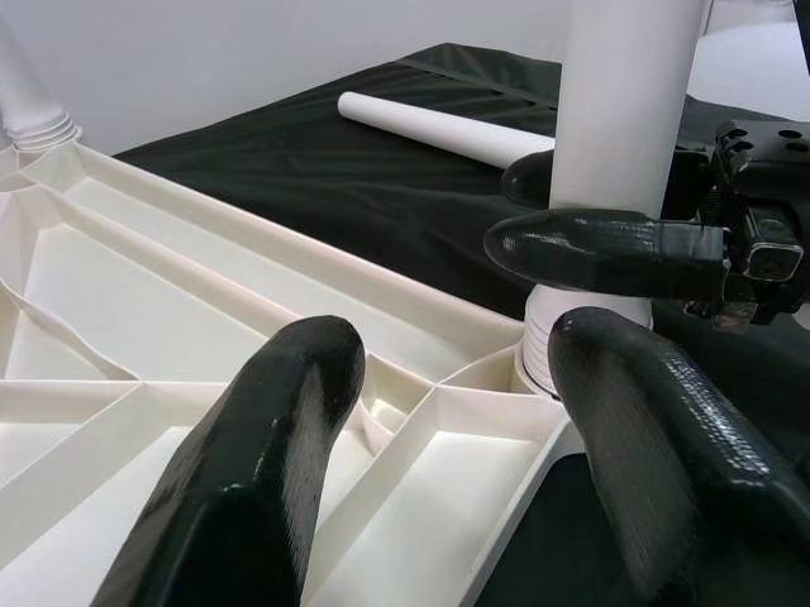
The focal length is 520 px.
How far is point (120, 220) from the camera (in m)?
0.346
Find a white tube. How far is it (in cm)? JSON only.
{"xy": [485, 142], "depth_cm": 38.7}
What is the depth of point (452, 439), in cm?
20.2
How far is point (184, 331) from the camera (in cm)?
25.6
